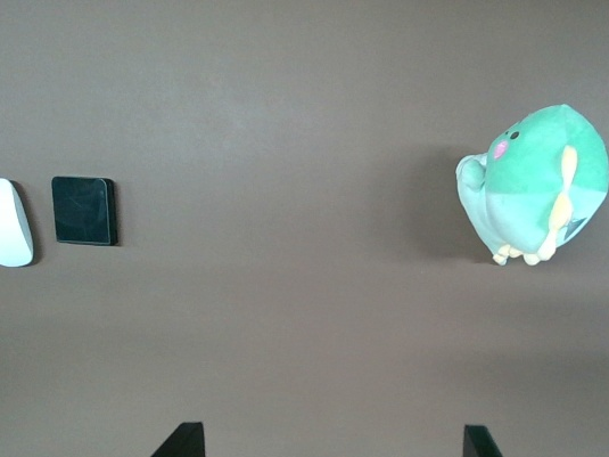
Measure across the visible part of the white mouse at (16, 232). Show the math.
Physical size ≈ 9.7 cm
Endpoints: (16, 192), (16, 266)
Size in pixels = 266 - 192 = 74 px
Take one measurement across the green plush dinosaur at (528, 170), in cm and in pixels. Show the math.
Physical size ≈ 10.8 cm
Endpoints: (504, 132), (572, 237)
Size in pixels = sqrt((572 - 504)^2 + (237 - 132)^2) = 125 px
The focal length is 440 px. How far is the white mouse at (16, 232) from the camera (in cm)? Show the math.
Depth = focal length * physical size / size in pixels = 440 * 9.7 / 74 = 57.7 cm
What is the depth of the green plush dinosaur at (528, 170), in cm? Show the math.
Depth = focal length * physical size / size in pixels = 440 * 10.8 / 125 = 38.0 cm
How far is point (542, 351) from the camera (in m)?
0.566
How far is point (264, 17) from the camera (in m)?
0.513
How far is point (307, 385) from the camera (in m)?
0.594
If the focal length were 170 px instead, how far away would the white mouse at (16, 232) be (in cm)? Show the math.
Depth = focal length * physical size / size in pixels = 170 * 9.7 / 74 = 22.3 cm
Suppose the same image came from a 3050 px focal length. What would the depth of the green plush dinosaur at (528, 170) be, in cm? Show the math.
Depth = focal length * physical size / size in pixels = 3050 * 10.8 / 125 = 263.5 cm
